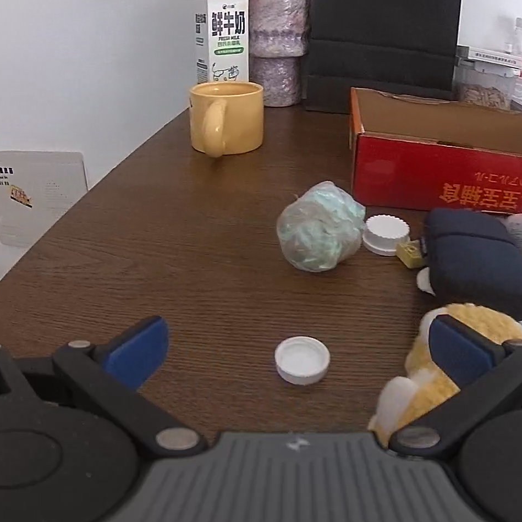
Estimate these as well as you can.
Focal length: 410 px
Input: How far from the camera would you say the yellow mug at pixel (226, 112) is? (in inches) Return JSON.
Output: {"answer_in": 18.5}
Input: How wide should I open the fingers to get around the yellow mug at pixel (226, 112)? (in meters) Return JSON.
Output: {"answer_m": 0.091}
